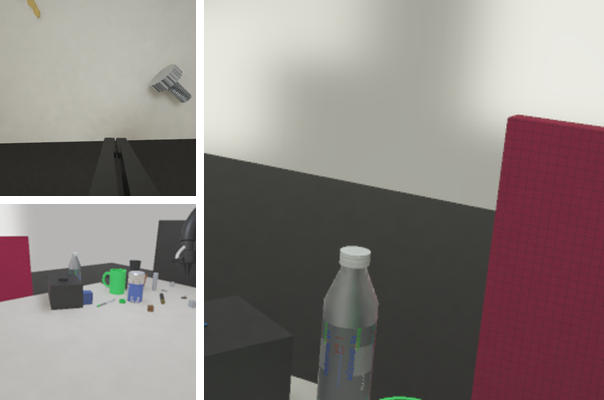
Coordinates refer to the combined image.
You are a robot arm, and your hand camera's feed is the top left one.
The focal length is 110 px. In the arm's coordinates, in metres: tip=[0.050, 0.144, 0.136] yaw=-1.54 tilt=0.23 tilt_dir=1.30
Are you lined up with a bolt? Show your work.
Bolt: pixel (168, 81)
Going straight down, the gripper lands at: (120, 108)
Gap right in the image ≈ 0.041 m
Gap up in the image ≈ 0.047 m
Image right, in the arm's axes = (cos(yaw), sin(yaw)) = (cos(-1.54), sin(-1.54)) = (0.031, -1.000)
Image up, in the arm's axes = (-sin(yaw), cos(yaw)) = (1.000, 0.031)
Move = gap right · image right + gap up · image up = 0.041 · (0.031, -1.000) + 0.047 · (1.000, 0.031) = (0.048, -0.040) m
Goal = tip + move = (0.050, 0.144) + (0.048, -0.040) = (0.098, 0.104) m
Length of the move = √(0.048² + (-0.040)²) = 0.062 m
Lined up (within 0.02 m)? 0.062 ≥ 0.02, so no
